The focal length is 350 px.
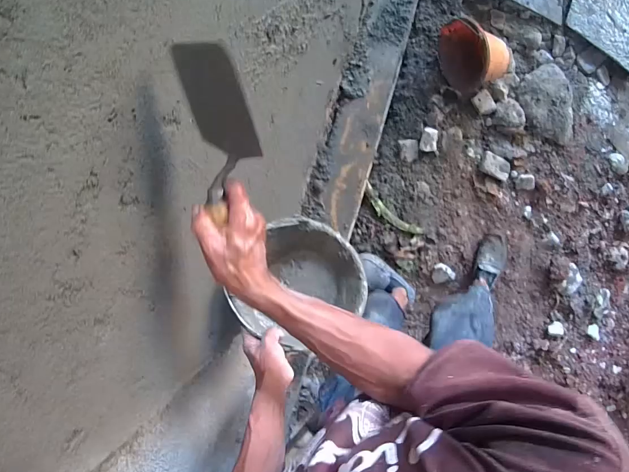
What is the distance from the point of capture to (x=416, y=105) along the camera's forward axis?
117.7 centimetres

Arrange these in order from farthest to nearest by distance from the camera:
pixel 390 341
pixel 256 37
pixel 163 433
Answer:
pixel 163 433 → pixel 256 37 → pixel 390 341

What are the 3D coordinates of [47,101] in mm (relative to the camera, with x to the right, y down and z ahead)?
(-212, -113, 202)

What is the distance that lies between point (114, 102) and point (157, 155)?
0.325 ft

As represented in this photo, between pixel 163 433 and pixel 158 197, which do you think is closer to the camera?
pixel 158 197

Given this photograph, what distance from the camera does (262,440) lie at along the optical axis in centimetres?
43.0

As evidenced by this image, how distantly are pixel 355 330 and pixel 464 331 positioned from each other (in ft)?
1.310

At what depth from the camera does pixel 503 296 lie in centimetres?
122.8

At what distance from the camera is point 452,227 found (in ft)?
4.052

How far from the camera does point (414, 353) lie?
0.357 m

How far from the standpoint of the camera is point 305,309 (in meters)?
0.371

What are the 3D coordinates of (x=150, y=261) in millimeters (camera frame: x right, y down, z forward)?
(-214, 31, 418)

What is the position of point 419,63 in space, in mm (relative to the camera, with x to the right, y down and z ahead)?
(387, -644, 1135)

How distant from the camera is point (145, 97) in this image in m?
0.313

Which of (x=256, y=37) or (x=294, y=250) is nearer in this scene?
(x=256, y=37)

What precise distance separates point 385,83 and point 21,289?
1188 millimetres

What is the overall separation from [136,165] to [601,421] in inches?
18.33

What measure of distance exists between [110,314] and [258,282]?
0.633 feet

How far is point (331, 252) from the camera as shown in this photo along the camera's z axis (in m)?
0.700

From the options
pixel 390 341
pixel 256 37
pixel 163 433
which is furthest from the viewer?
pixel 163 433

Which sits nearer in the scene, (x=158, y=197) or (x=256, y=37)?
(x=158, y=197)

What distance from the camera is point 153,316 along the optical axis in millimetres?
454

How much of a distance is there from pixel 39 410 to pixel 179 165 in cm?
34.7
